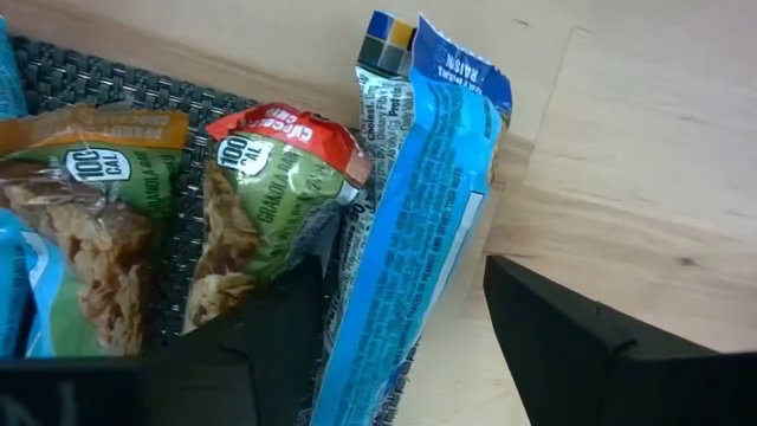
- If you extend the line from the red-topped bar at [266, 166] through the blue bar at [432, 202] beyond the blue bar at [432, 202], does it keep heading left or right horizontally? Return JSON.
- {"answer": "right"}
- If the blue bar at [432, 202] and the red-topped bar at [266, 166] traded places, would the red-topped bar at [266, 166] end up to the right or left of the blue bar at [432, 202]? Return JSON.
- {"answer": "right"}
